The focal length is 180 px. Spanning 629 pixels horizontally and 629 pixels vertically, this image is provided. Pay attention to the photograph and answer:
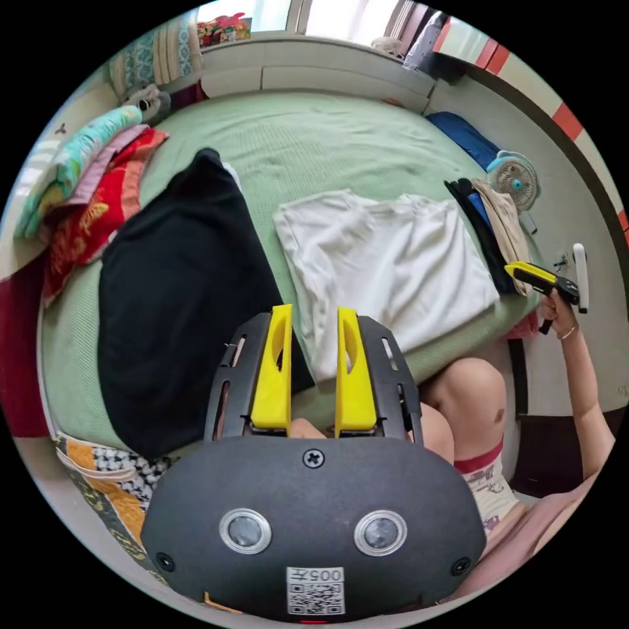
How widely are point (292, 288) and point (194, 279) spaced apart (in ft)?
0.532

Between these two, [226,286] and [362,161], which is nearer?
[226,286]

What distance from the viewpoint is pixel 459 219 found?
1.434ft

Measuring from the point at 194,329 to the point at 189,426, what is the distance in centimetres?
14.4

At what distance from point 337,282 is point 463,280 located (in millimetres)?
346

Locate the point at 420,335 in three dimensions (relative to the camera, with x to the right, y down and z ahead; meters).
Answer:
(0.212, 0.034, 0.346)

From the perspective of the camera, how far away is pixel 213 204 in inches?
9.27

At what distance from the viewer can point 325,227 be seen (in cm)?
35.3

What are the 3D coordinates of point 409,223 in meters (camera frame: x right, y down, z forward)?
(0.237, -0.248, 0.403)

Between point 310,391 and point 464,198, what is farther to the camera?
point 464,198

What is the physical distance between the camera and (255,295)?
0.829 feet

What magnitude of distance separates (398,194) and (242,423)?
23.35 inches

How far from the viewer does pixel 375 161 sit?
1.423 ft

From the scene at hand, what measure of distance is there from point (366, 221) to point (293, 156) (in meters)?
0.296

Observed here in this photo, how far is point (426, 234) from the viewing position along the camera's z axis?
15.81 inches

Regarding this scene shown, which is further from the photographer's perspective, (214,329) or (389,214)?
(389,214)

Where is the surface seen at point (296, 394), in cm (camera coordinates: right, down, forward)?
(-3.7, 12.8, 29.8)

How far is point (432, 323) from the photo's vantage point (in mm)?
352

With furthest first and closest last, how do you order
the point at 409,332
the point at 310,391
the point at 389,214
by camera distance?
the point at 389,214
the point at 409,332
the point at 310,391

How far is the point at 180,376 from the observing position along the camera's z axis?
0.676 ft

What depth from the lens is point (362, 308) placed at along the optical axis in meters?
0.339

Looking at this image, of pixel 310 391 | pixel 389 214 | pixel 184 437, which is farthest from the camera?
pixel 389 214

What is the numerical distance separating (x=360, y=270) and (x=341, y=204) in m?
0.170
